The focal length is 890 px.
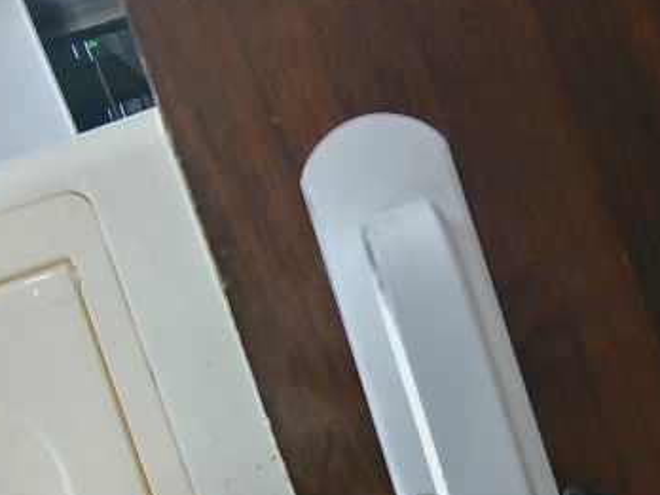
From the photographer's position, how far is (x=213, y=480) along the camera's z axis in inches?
10.12

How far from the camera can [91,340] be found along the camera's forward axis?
0.868ft

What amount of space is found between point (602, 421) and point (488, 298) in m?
0.046

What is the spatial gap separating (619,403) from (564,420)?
12 millimetres

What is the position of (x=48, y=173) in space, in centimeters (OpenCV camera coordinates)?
(-8.1, -2.1, 27.3)

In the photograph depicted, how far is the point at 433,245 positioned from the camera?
14.7 centimetres

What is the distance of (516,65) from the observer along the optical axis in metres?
0.184

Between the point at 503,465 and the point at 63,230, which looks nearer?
the point at 503,465

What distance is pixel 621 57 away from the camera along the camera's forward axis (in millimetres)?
266

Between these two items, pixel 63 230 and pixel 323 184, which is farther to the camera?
pixel 63 230

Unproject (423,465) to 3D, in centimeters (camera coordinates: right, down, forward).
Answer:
(1.6, 3.9, 15.5)

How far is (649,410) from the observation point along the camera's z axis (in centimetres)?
17.6

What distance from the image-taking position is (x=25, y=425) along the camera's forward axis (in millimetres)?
263

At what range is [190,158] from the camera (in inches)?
7.41

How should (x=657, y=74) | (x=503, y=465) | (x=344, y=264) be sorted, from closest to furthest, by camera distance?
(x=503, y=465) < (x=344, y=264) < (x=657, y=74)

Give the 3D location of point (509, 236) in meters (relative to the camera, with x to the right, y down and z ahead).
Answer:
(0.037, -0.002, 0.181)

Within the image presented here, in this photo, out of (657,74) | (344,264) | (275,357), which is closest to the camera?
(344,264)

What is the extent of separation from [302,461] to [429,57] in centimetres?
8.7

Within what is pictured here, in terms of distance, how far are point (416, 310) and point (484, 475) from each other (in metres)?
0.029

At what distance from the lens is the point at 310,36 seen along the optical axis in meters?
0.188

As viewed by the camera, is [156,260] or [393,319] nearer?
[393,319]

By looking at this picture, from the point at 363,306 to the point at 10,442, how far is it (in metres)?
0.148

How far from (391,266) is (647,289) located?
0.451ft
